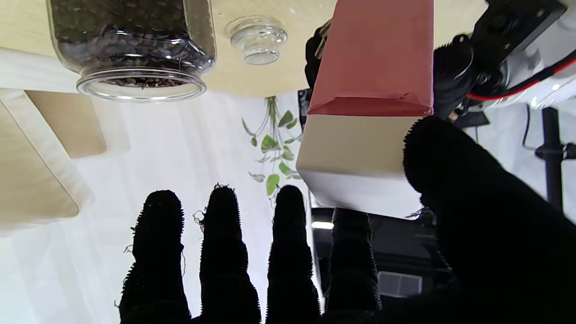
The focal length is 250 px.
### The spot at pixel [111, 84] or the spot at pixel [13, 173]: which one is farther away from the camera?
The spot at pixel [13, 173]

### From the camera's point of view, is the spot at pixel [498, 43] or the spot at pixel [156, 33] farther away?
The spot at pixel [498, 43]

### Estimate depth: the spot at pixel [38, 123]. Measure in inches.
15.3 inches

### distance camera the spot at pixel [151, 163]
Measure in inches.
21.5 inches

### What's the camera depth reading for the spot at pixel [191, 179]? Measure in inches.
25.2 inches

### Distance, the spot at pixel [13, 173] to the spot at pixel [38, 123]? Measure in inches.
3.4 inches

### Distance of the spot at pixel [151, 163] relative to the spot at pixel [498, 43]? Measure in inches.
23.4 inches

